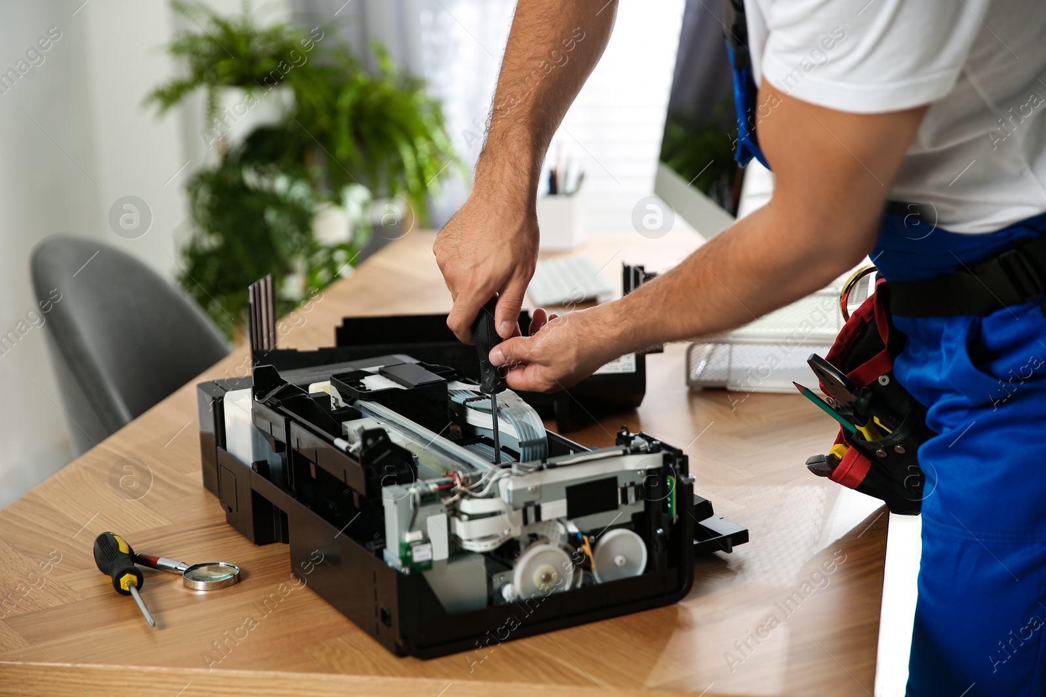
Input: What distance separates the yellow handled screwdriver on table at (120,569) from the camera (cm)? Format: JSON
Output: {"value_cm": 115}
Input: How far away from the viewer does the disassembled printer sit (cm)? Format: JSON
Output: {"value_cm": 104}
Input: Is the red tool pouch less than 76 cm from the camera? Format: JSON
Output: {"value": false}
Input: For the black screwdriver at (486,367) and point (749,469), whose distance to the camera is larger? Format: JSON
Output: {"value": "point (749,469)"}
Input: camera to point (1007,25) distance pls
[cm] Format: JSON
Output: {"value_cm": 103}
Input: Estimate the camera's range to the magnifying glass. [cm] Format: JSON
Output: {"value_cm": 117}
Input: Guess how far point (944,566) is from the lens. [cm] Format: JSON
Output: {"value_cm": 112}
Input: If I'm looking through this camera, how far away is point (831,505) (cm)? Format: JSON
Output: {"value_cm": 129}
